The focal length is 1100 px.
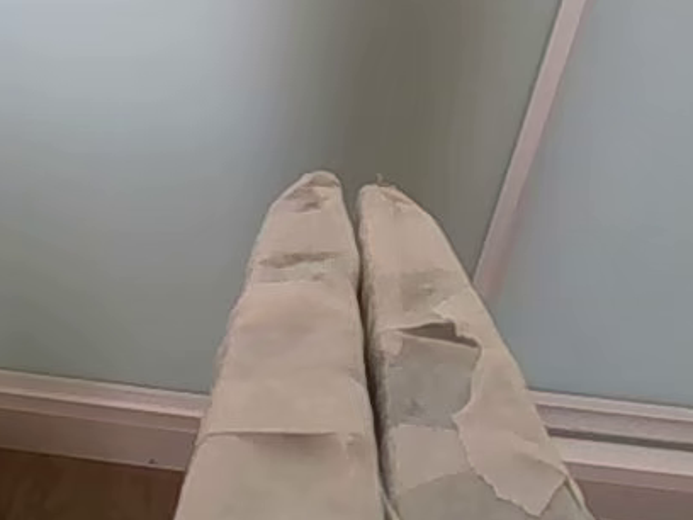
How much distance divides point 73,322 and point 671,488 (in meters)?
0.471

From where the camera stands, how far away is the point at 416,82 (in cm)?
60.5

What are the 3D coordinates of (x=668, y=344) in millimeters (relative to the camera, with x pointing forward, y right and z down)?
(758, 214, 57)

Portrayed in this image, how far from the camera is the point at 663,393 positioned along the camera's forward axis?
2.630 feet

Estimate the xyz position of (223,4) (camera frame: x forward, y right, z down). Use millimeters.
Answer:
(571, -66, -133)

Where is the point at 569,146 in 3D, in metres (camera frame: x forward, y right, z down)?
(0.637, 0.125, -0.064)

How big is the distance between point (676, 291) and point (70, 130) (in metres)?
0.394

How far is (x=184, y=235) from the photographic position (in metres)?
0.698

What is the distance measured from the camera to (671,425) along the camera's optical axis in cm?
82.6

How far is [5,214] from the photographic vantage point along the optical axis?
27.15 inches

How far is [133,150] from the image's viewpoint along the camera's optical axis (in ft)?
2.118

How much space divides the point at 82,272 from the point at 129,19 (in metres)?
0.211

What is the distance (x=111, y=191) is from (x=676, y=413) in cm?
43.8

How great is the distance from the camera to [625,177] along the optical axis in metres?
0.651

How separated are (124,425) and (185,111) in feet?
1.020

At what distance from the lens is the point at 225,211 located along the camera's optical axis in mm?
681

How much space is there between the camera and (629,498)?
0.876 metres
